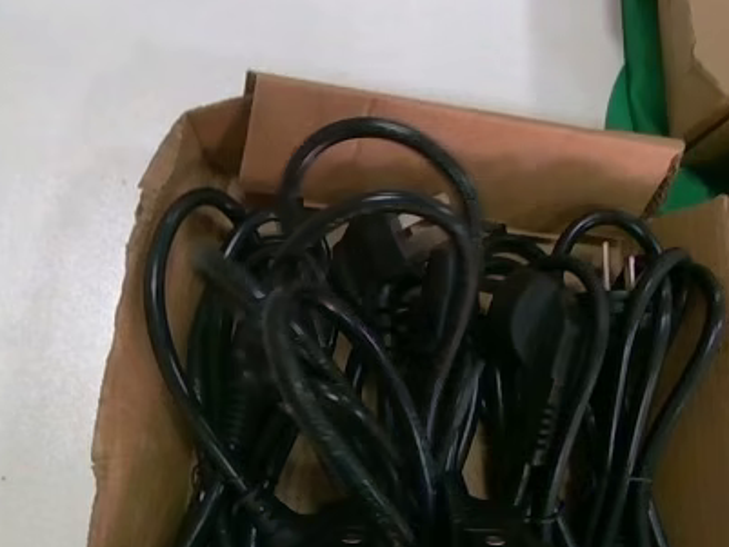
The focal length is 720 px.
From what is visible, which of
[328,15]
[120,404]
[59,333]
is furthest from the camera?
[328,15]

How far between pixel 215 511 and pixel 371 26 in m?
0.23

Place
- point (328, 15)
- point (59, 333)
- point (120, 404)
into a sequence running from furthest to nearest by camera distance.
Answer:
point (328, 15)
point (59, 333)
point (120, 404)

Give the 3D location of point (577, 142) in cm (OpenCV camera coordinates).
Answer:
(8.4, -5.2, 27.7)

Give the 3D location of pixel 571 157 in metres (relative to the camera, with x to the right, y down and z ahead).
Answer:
(0.083, -0.047, 0.283)

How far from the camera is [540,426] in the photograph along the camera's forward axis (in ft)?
0.79

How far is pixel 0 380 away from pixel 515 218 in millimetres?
212

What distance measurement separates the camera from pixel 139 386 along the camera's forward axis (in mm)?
223

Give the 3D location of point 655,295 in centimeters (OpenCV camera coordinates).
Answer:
(11.4, 0.8, 27.8)

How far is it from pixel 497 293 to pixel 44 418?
0.556 feet

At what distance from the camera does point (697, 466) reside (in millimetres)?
274

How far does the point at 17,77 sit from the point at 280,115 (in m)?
0.12

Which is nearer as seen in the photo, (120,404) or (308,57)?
(120,404)

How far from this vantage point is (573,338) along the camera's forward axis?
247mm

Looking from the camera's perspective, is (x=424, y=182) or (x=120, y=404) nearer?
(x=120, y=404)

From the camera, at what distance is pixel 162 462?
0.735 feet

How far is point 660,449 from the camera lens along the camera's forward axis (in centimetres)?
26.4

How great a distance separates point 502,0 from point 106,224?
0.22 metres

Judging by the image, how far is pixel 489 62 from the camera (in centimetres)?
34.1

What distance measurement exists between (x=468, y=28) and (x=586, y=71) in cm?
6.3

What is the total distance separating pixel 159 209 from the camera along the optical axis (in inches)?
9.53

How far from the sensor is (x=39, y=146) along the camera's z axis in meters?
0.29

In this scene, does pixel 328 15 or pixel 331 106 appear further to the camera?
pixel 328 15
